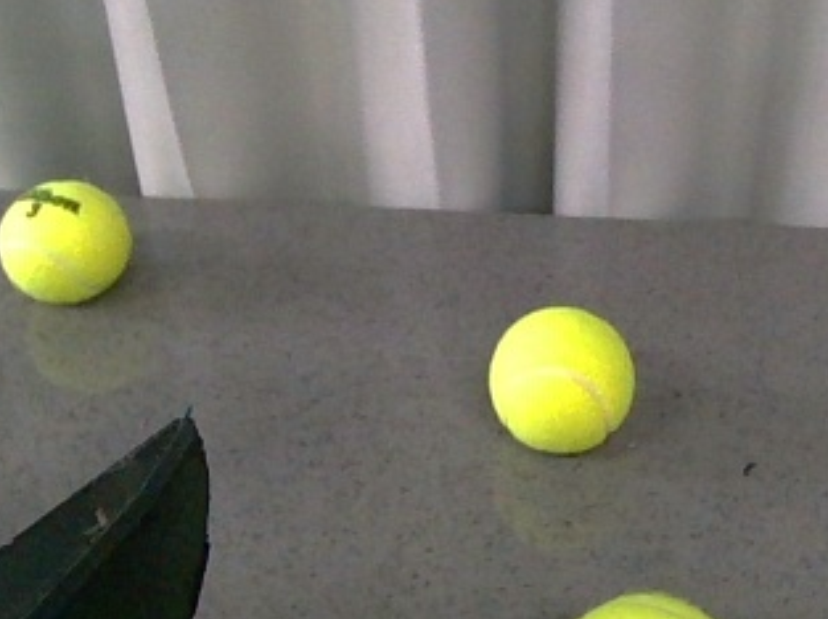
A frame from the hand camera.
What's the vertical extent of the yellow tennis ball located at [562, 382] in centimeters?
6.2cm
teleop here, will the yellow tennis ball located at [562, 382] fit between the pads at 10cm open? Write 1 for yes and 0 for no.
1
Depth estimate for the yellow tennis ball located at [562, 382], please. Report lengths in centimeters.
46.5cm
